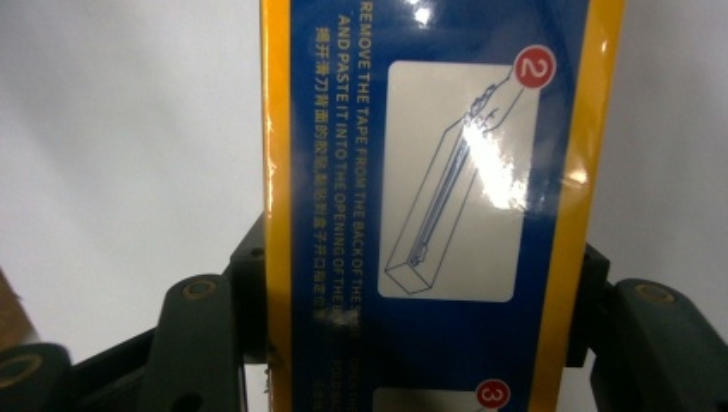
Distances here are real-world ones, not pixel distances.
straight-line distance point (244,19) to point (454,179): 11 centimeters
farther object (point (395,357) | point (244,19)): Point (244,19)
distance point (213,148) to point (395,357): 11 centimeters
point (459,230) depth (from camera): 7 centimeters
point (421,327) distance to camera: 7 centimeters
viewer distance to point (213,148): 15 centimeters
